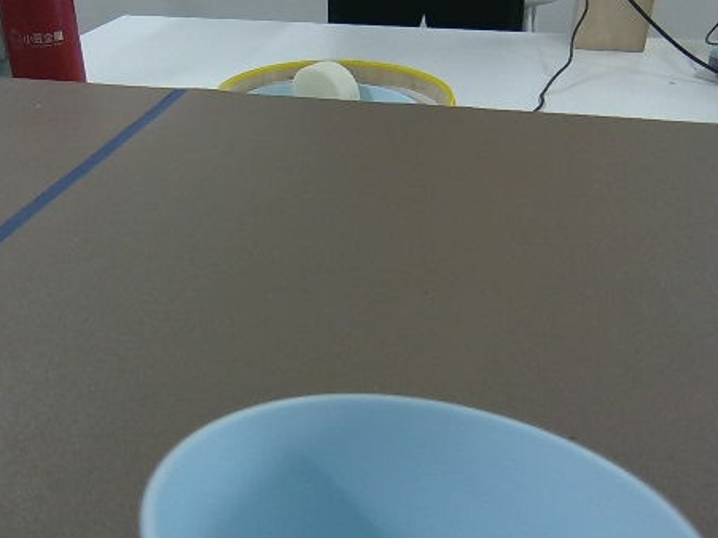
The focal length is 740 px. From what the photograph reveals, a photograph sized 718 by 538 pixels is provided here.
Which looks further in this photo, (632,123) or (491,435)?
(632,123)

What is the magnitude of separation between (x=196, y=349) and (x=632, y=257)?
0.20m

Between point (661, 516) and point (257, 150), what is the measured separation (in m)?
0.35

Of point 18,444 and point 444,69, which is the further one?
point 444,69

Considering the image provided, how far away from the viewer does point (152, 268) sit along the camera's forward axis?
1.099ft

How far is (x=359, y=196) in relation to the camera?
0.40 meters

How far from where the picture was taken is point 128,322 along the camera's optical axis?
29.8 centimetres

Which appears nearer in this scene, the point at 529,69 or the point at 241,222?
the point at 241,222

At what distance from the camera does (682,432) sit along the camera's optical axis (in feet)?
0.83

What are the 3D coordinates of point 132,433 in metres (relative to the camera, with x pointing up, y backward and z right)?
(-0.055, -0.245, -0.076)

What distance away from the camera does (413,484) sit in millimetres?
162

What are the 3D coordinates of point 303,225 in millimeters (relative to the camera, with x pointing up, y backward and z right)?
(22, -373, -28)

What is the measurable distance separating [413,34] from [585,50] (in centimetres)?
25.3

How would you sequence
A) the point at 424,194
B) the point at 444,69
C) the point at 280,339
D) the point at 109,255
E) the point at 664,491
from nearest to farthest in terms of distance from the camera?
the point at 664,491
the point at 280,339
the point at 109,255
the point at 424,194
the point at 444,69

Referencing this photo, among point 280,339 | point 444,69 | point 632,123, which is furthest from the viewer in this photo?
point 444,69

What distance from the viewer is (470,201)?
0.40 meters

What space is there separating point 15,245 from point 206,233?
3.61 inches

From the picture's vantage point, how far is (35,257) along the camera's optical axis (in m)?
0.34

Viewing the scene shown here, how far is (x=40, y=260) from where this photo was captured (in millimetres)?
339

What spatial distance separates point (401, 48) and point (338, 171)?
2.264ft

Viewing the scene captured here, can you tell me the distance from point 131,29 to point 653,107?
77.8cm

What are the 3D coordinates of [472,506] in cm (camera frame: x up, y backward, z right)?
(-5.1, -16.0, 2.4)

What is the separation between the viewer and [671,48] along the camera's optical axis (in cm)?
106.8
